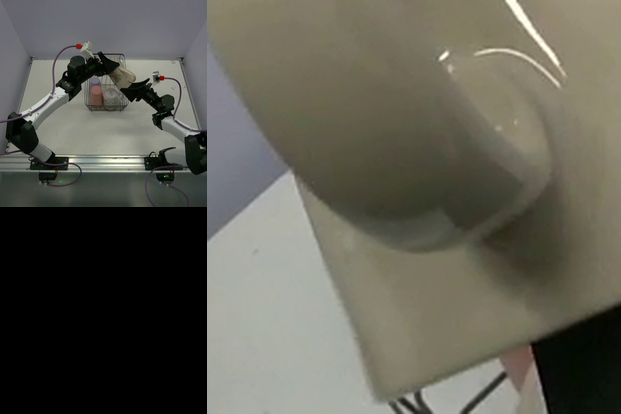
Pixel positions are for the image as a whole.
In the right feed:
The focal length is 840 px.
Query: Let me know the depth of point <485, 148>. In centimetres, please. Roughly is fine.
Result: 9
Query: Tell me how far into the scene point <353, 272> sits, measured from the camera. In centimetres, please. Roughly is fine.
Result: 13
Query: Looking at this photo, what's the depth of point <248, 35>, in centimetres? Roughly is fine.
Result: 8
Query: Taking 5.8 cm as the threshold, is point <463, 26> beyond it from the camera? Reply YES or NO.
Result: YES
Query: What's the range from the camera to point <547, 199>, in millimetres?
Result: 115
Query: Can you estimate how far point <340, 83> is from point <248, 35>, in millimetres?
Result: 11
